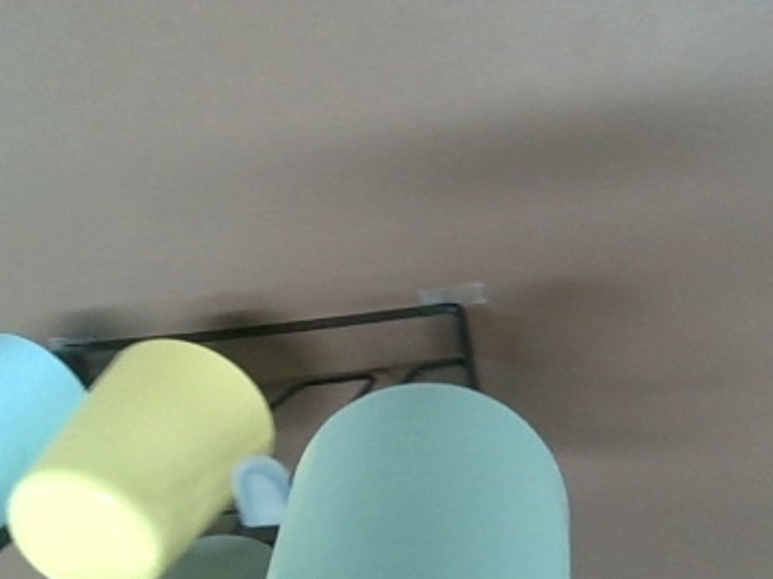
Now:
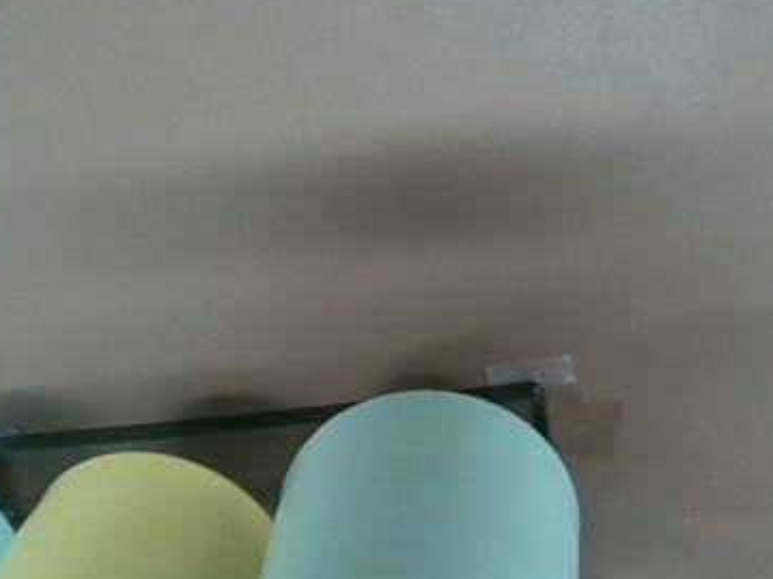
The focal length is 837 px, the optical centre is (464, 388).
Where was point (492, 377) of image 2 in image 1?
[425, 299]
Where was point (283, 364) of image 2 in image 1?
[281, 288]
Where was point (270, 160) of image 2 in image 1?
[265, 137]
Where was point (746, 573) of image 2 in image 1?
[633, 451]
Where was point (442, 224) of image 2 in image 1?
[390, 183]
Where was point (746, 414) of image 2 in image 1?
[624, 326]
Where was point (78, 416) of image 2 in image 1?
[139, 327]
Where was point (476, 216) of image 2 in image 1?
[414, 176]
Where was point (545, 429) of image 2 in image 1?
[474, 337]
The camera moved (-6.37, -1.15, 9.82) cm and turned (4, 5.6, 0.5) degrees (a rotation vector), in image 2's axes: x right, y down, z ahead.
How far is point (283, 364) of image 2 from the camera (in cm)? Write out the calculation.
Same point in image 1: (281, 288)
Lens distortion: small
With the camera's turn undone = (281, 288) rotated by (-4, -5.6, -0.5) degrees = (194, 347)
Disparity in x = 194 - 283 = -89 px
Pixels from centre = 194 - 464 = -270 px
Depth = (focal length * move right - pixels from centre * move ahead) / disparity = (837 * (-6.37) - (-270) * 9.82) / (-89) = (-5331.69 - (-2651.4)) / (-89) = -2680.29 / (-89) = 30.1 cm
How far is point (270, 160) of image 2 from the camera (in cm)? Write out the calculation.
Same point in image 1: (265, 137)
Lens distortion: small
With the camera's turn undone = (265, 137) rotated by (-4, -5.6, -0.5) degrees = (179, 195)
Disparity in x = 179 - 270 = -91 px
Pixels from centre = 179 - 464 = -285 px
Depth = (focal length * move right - pixels from centre * move ahead) / disparity = (837 * (-6.37) - (-285) * 9.82) / (-91) = (-5331.69 - (-2798.7)) / (-91) = -2532.99 / (-91) = 27.8 cm
